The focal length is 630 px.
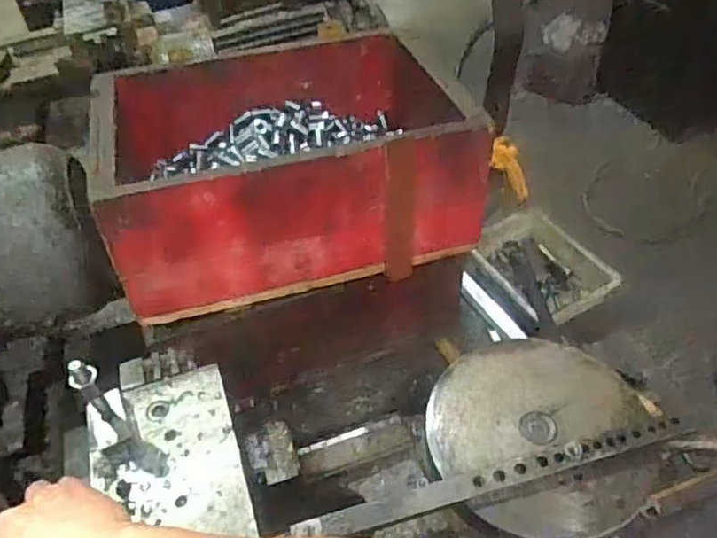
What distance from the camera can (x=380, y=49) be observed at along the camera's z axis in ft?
2.465

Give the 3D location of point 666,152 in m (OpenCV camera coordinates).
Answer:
(0.940, -0.356, 1.936)

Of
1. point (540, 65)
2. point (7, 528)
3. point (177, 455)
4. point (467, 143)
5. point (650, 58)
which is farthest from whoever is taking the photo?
point (540, 65)

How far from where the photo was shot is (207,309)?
24.47 inches

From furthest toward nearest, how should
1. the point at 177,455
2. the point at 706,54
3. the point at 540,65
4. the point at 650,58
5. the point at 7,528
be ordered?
the point at 540,65 → the point at 650,58 → the point at 706,54 → the point at 177,455 → the point at 7,528

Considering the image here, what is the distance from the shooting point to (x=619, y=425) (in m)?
0.545

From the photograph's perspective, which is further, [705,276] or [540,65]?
[540,65]

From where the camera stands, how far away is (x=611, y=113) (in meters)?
2.160

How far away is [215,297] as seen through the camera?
1.997 feet

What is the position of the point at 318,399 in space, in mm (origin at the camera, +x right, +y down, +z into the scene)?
(-47, 154, 752)

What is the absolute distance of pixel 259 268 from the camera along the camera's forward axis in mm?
603

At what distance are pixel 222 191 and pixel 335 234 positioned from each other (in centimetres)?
12.0

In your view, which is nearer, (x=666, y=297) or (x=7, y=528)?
(x=7, y=528)

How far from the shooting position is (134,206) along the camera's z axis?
53.1cm

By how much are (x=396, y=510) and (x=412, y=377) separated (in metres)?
0.282

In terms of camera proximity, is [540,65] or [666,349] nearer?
[666,349]

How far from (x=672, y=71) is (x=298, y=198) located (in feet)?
5.755

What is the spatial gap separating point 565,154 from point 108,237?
210.3 centimetres

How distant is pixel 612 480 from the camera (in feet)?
1.681

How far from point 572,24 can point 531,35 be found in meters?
0.194

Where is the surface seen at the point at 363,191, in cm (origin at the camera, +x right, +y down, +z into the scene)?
(0.5, -7.2, 58.7)

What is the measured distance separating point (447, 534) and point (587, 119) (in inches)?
79.95

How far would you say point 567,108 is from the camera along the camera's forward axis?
7.590ft
